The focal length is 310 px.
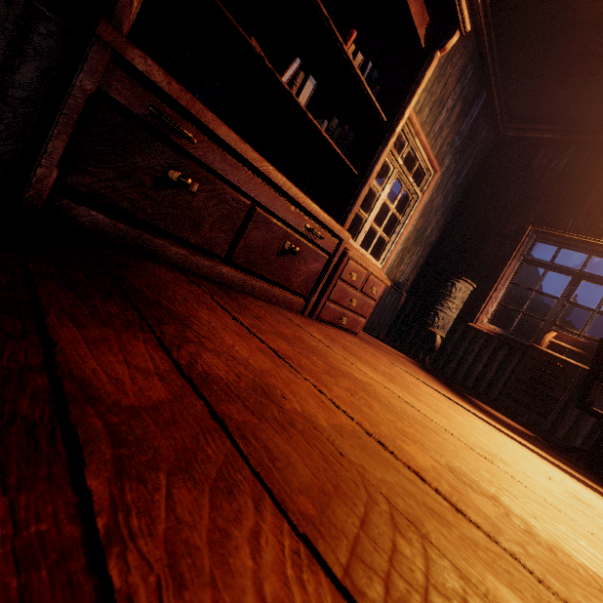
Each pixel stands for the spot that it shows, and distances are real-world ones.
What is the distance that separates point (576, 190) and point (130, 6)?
5356mm

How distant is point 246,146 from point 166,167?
0.46m

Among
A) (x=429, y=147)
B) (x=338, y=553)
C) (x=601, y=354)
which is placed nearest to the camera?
(x=338, y=553)

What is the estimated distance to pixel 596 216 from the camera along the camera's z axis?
160 inches

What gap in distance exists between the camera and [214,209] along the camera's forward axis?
5.97ft

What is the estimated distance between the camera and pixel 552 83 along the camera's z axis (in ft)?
13.1

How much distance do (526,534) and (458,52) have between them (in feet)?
15.3

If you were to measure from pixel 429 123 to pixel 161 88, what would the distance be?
11.5 ft

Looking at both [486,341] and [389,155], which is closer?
[389,155]

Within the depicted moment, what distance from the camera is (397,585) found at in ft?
1.31

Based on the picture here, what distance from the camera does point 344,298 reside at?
298 centimetres

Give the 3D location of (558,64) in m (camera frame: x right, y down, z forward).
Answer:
(3.06, -2.82, 3.74)

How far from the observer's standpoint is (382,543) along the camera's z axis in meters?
0.46

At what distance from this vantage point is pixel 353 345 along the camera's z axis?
8.12 feet

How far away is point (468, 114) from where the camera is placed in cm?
432

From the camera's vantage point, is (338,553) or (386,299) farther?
(386,299)

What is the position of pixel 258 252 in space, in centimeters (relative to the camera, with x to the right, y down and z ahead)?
(-30, -34, 215)

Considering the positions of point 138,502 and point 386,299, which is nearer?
point 138,502

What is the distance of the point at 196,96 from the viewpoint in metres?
2.09

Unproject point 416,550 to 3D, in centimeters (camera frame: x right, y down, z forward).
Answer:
(18, 39, 48)

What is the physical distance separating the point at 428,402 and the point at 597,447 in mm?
2089

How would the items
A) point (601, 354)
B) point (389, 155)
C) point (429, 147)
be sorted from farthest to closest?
point (429, 147)
point (389, 155)
point (601, 354)

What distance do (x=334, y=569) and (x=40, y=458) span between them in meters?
0.35
